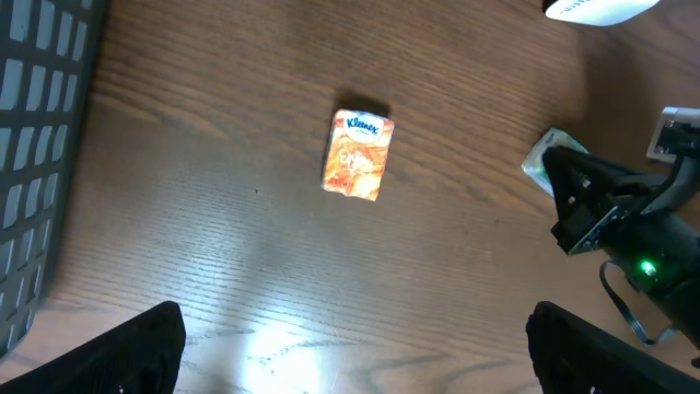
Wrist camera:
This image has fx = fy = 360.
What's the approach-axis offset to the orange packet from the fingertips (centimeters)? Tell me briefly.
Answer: About 23.4 centimetres.
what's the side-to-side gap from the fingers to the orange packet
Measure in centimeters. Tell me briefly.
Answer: Should be 0.9 centimetres to the right.
